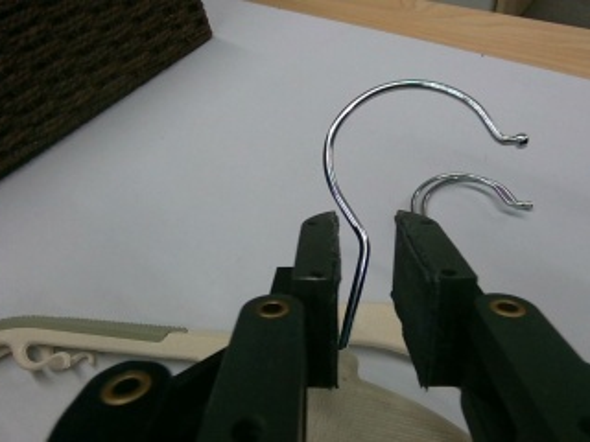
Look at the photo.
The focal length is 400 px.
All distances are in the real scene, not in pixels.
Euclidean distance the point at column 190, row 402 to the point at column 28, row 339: 18.1 centimetres
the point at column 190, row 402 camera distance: 6.5 centimetres
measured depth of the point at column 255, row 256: 20.8 centimetres
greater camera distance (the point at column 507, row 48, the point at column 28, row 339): the point at column 507, row 48
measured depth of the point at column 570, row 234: 17.3 centimetres
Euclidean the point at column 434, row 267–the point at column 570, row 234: 14.0 centimetres
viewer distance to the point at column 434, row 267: 7.6 centimetres
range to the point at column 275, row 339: 6.4 centimetres
